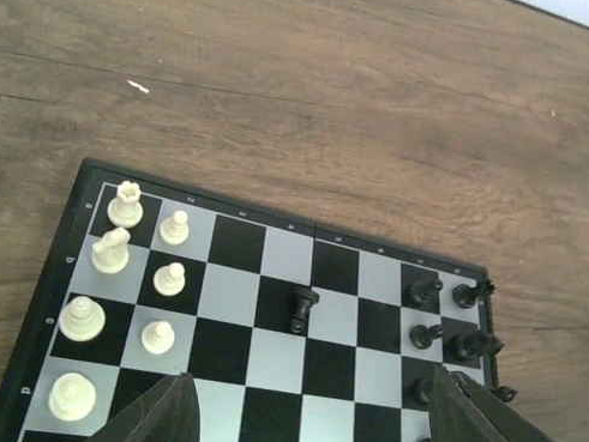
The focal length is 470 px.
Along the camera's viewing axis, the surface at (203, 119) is 32.7 centimetres out.
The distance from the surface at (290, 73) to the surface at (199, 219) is 16.3 centimetres.
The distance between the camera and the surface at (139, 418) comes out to 7.2 centimetres.
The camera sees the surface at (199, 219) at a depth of 27.7 centimetres.
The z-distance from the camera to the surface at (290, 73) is 37.7 centimetres.
